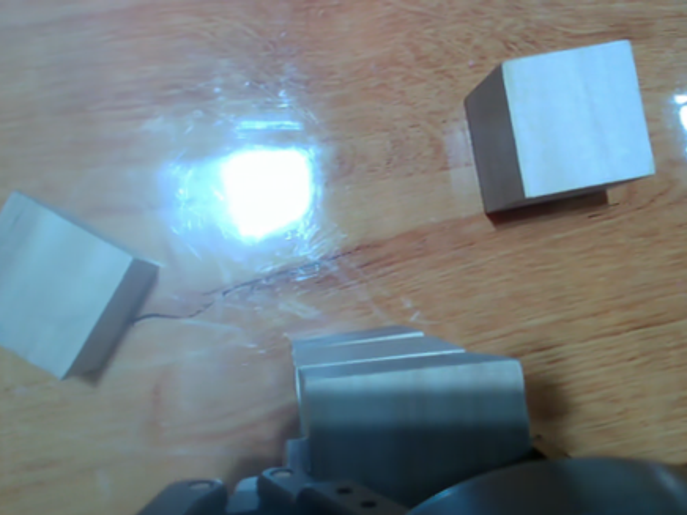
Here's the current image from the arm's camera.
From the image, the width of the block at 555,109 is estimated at 0.077 meters.
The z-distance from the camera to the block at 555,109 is 0.310 meters.
